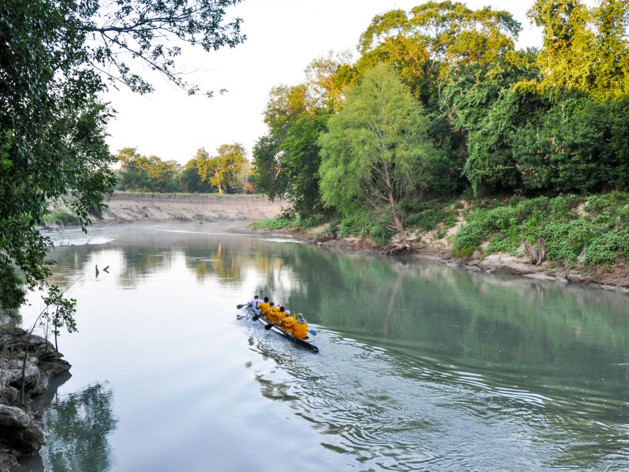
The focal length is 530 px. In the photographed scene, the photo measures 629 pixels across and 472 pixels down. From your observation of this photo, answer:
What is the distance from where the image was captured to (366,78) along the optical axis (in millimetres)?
34571

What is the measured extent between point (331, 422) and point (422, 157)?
86.6 ft

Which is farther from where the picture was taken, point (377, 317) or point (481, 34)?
point (481, 34)

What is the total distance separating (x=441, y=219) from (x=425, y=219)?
4.18 ft

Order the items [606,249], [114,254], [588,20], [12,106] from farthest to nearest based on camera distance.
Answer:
[114,254] → [588,20] → [606,249] → [12,106]

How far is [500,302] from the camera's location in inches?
768

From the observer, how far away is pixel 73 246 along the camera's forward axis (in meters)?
38.8

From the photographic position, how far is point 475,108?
109ft

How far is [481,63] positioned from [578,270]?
19.7 meters

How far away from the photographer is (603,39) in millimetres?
24962

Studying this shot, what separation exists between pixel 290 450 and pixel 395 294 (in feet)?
44.4

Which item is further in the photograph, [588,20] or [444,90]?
[444,90]

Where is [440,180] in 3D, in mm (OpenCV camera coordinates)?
(8664, -3822, 36890)

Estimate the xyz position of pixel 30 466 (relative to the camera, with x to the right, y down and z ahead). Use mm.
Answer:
(-4096, 3325, 7607)

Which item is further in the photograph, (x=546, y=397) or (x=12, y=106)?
(x=546, y=397)

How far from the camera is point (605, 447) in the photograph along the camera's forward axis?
8.14 m

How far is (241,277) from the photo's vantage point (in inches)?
1014

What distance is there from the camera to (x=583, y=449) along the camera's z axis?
8.09 metres

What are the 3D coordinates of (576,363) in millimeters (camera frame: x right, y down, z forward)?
(6050, 2935, 12430)

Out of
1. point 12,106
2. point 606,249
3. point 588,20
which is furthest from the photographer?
point 588,20

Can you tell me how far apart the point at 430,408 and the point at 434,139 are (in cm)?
3066

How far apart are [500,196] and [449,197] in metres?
4.80

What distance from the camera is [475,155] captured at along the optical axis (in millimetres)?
32221
